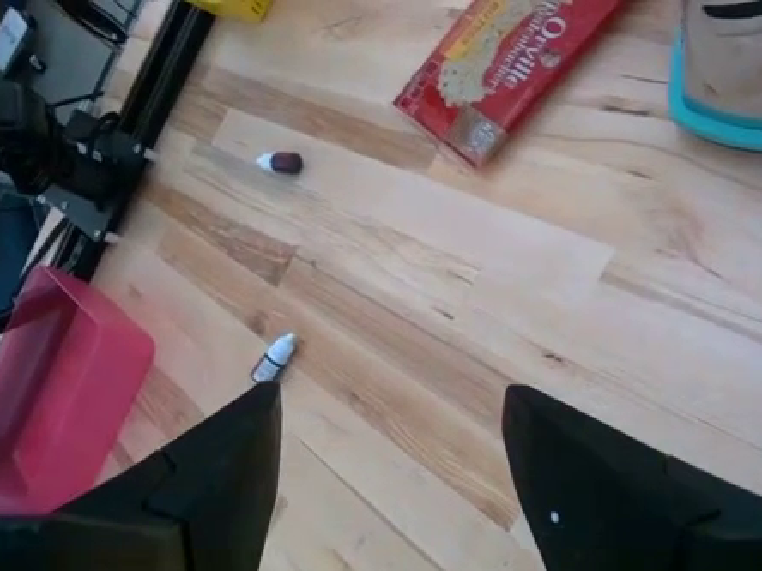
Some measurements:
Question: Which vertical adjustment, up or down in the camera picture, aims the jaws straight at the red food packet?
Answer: Up.

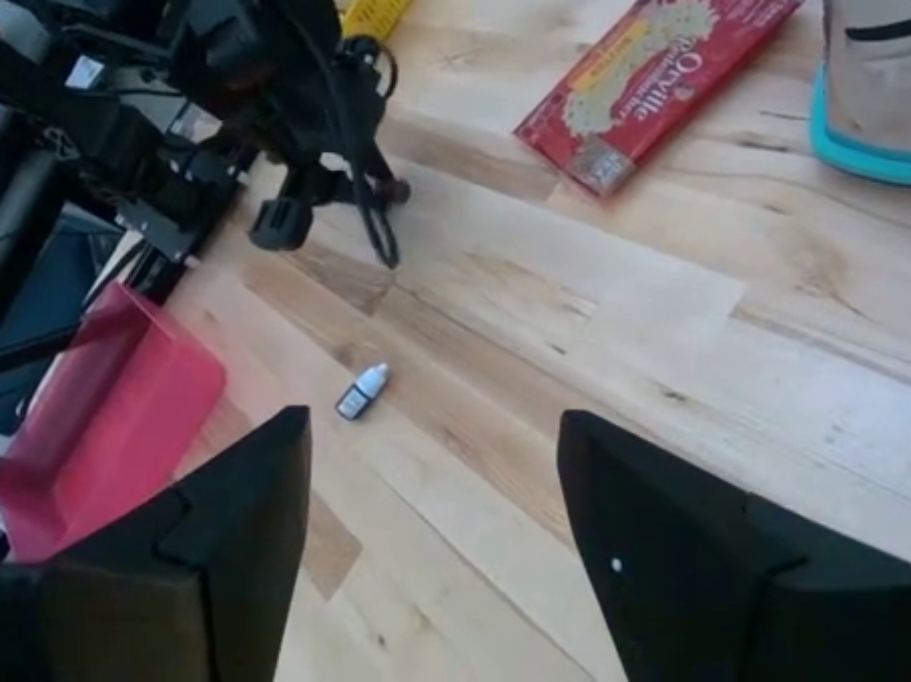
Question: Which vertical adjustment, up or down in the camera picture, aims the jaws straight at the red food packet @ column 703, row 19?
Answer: Up.

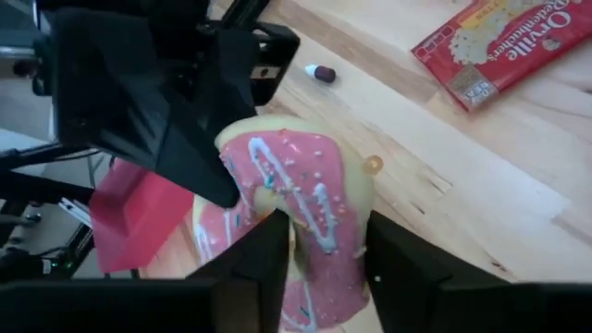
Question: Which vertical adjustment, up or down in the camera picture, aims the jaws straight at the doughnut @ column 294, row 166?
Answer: Up.

